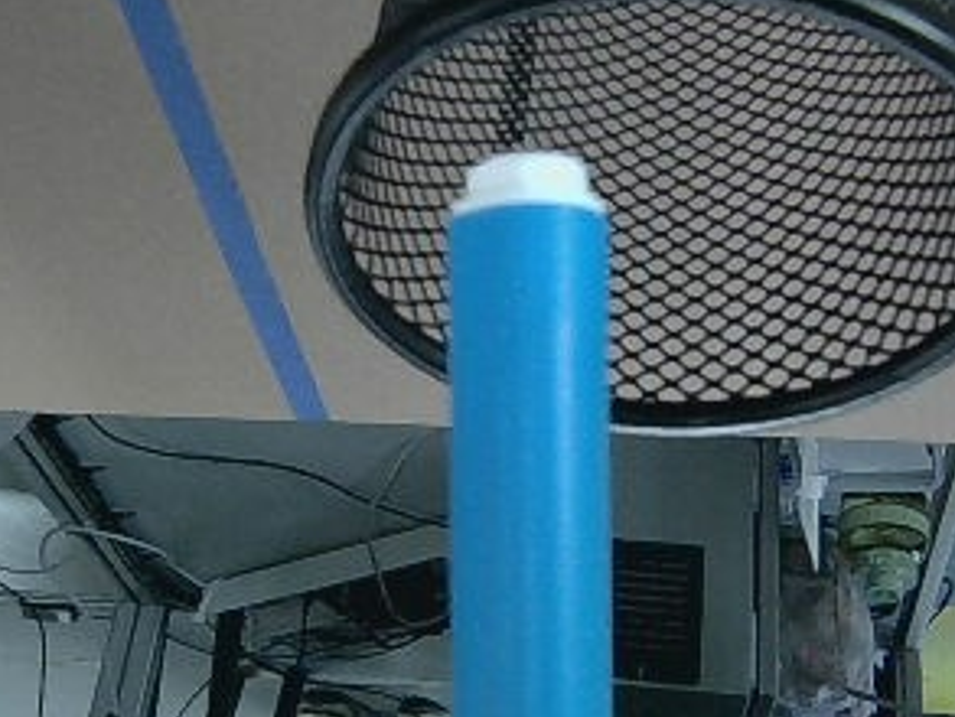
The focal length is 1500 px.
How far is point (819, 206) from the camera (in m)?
0.23
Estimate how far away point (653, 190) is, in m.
0.24
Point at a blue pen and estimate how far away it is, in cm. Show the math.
Position in the image: (532, 689)
Opposite edges: (454, 696), (610, 695)
Apparent size = √((610 − 454)² + (696 − 695)²) = 156 px
Real size ≈ 1.3 cm
Distance from the camera = focal length × real size / apparent size = 1500 × 1.3 / 156 = 12.5 cm
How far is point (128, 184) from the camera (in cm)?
35.9
